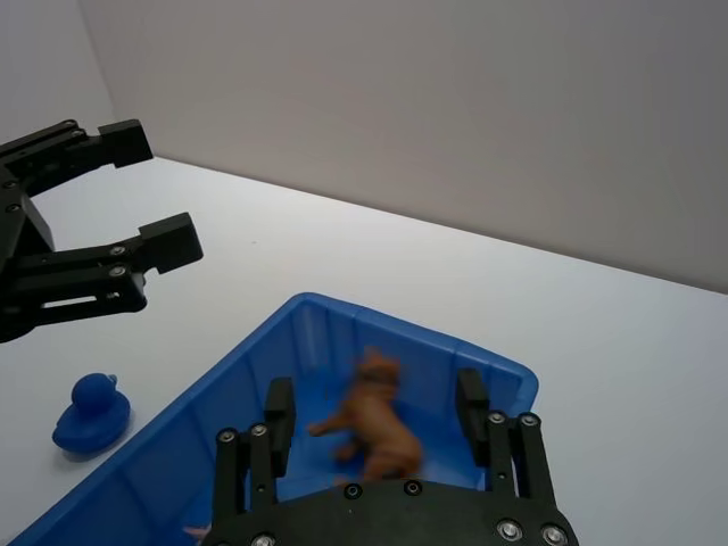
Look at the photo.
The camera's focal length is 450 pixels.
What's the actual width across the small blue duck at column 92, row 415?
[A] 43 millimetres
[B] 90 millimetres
[A]
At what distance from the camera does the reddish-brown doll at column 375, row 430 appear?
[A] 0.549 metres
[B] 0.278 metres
[B]
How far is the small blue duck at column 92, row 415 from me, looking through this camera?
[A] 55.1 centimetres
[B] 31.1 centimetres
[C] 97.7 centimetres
[B]
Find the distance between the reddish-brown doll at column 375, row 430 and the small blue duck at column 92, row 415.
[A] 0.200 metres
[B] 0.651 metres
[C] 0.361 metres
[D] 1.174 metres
[A]
